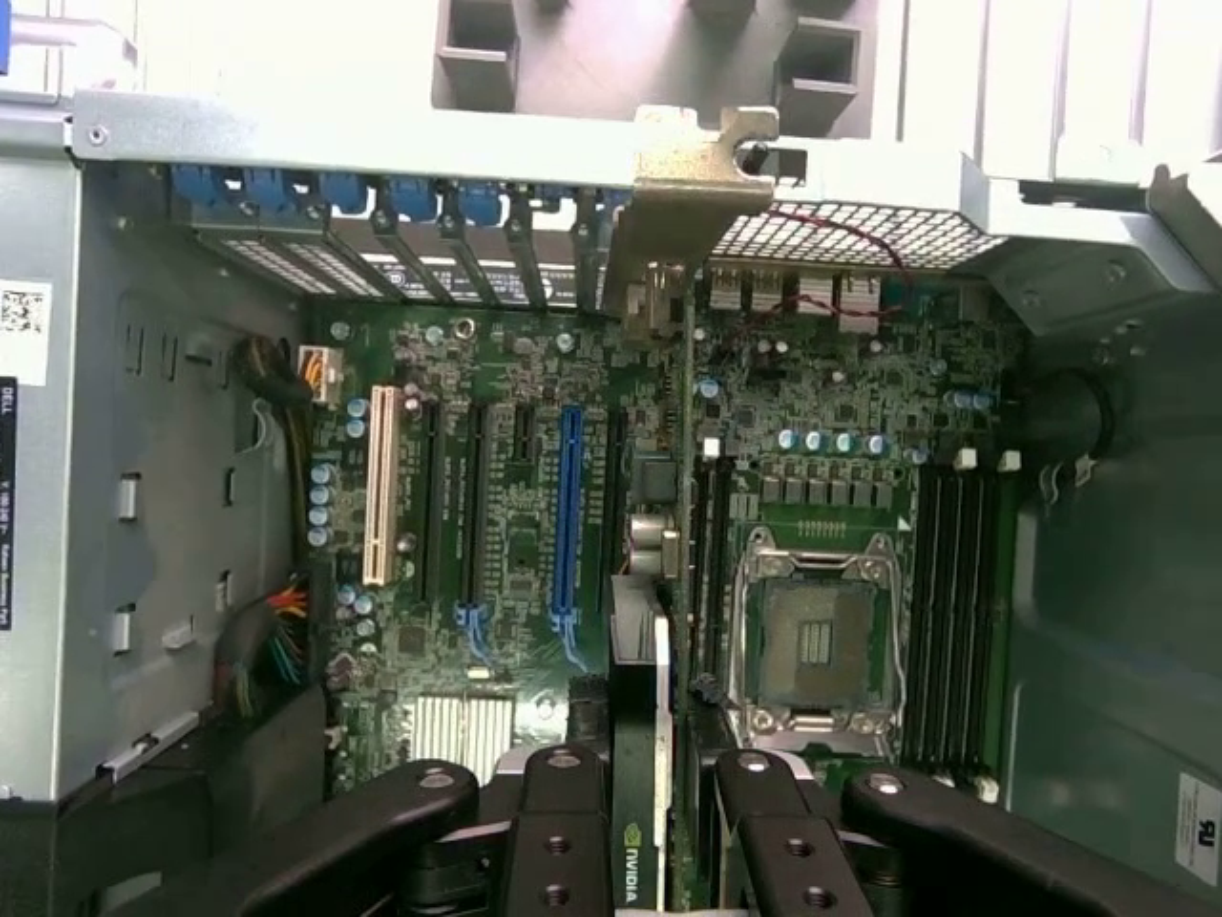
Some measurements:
the CPU socket at <816, 677> grasp width	0.08 m
depth to the CPU socket at <816, 677>	0.34 m
